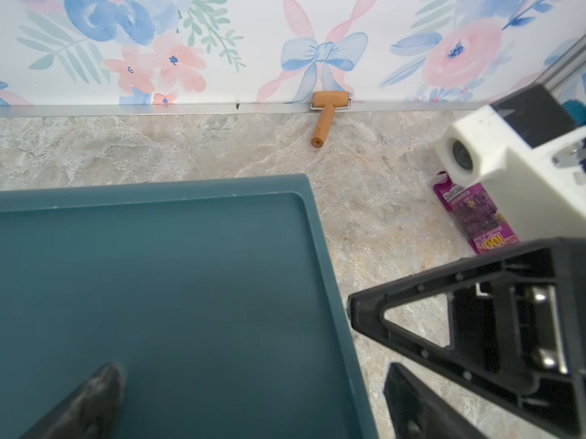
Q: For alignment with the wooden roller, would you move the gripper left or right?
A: right
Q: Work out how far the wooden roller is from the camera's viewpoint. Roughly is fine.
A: 47 cm
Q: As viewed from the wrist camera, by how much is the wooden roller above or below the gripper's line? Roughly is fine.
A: up by 3 cm
